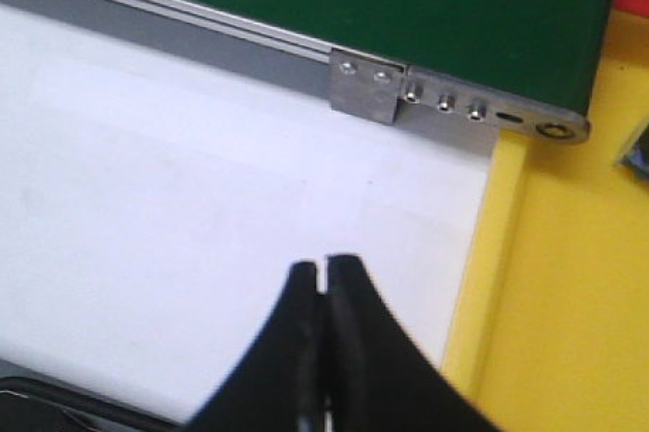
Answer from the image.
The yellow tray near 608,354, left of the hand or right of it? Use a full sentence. To grasp the yellow tray near 608,354, the jaws have to slide right.
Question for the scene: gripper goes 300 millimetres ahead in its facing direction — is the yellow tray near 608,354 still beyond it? No
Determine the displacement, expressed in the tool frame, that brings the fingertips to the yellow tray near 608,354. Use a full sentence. The hand-frame displacement from the fingertips to the yellow tray near 608,354 is 128 millimetres right, 141 millimetres down and 167 millimetres forward.
